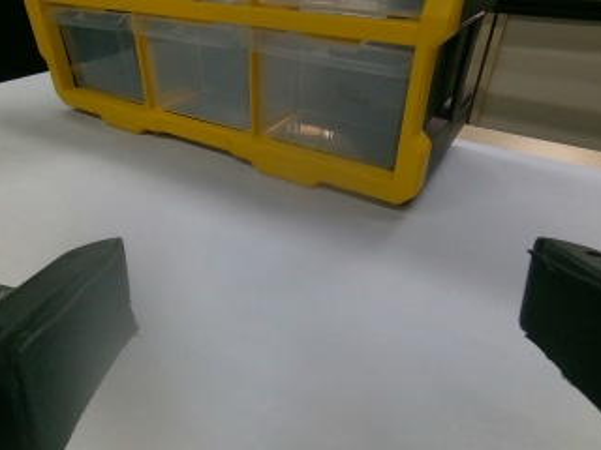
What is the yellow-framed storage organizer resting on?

A white surface

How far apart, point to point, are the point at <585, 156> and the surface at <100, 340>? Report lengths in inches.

16.3

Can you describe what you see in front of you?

I see a yellow-framed storage unit with clear plastic drawers at the back of a white surface, with my two dark gripper fingers open at the left and right edges of the view.

